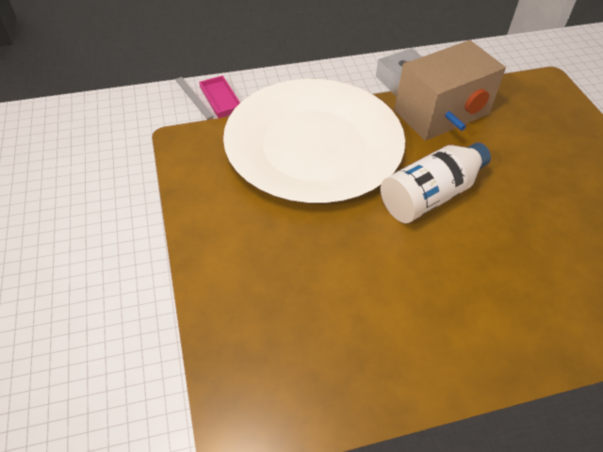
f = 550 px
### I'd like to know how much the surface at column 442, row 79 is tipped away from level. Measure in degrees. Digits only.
0

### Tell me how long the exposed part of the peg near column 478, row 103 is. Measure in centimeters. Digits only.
0.7

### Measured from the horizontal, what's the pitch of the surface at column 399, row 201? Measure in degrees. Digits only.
90

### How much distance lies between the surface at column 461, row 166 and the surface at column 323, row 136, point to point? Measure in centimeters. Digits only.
18.4

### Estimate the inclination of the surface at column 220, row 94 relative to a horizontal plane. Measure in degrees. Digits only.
0

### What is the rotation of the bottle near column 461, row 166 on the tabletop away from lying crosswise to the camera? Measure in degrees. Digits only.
35

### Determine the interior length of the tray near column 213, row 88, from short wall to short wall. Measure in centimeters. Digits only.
6.9

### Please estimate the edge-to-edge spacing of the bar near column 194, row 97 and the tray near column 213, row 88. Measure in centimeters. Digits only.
0.5

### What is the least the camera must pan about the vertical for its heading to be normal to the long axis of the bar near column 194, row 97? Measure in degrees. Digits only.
57

